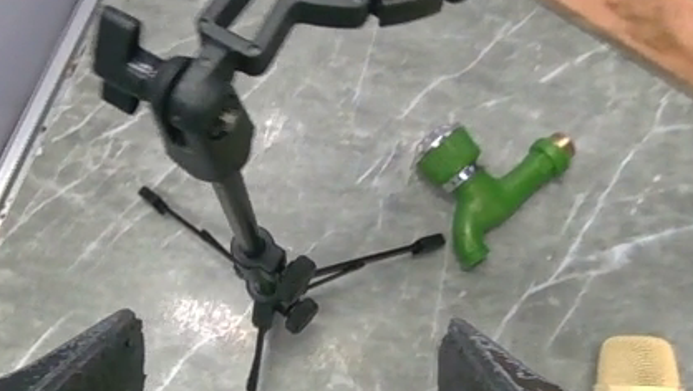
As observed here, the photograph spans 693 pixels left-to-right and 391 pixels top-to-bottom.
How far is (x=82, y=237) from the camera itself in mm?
464

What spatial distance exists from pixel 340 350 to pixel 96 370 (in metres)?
0.344

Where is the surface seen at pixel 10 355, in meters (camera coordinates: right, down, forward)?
(-0.213, 0.101, 0.439)

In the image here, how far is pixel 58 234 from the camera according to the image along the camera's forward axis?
0.464 m

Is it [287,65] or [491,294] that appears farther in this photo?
[287,65]

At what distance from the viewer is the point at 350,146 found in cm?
49.0

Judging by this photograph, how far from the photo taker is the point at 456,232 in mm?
458

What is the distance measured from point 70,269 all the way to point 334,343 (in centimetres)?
17.8

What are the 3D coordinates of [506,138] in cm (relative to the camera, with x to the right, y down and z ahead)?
(10.8, -3.8, 49.6)

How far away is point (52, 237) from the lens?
463mm

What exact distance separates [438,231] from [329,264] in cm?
7.5

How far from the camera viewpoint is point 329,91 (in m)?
0.502

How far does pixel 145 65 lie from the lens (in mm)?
167

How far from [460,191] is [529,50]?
128 millimetres

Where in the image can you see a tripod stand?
(257,274)

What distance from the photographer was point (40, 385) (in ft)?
0.319

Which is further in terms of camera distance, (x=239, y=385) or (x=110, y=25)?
(x=239, y=385)

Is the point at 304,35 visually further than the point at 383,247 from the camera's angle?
Yes
